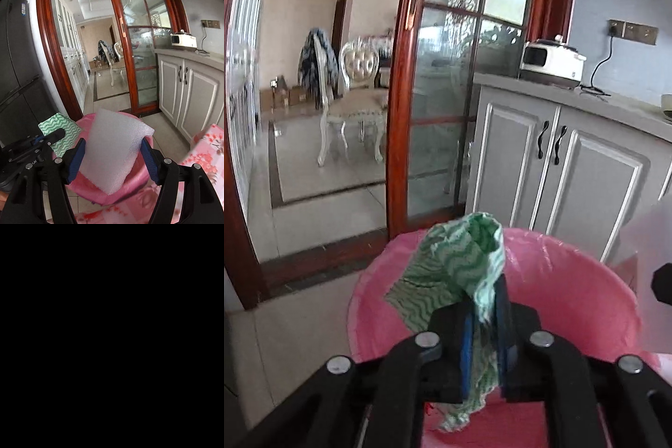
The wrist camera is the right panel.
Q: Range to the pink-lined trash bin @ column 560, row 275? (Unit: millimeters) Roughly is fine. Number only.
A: 284
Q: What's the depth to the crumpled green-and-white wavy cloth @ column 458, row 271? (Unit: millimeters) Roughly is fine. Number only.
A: 109
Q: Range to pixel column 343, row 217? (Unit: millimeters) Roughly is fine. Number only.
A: 1574
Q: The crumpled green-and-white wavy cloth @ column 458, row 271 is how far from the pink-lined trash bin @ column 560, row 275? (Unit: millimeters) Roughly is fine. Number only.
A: 213
